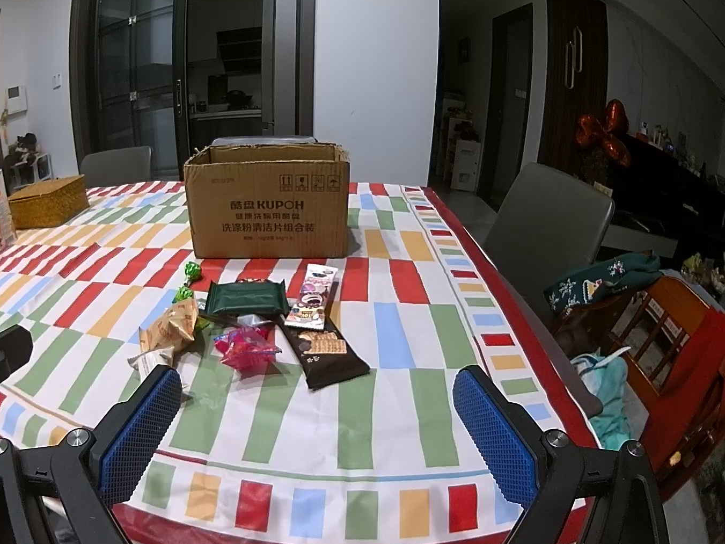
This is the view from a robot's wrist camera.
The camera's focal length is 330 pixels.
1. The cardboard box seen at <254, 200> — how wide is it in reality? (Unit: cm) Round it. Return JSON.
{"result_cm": 23}
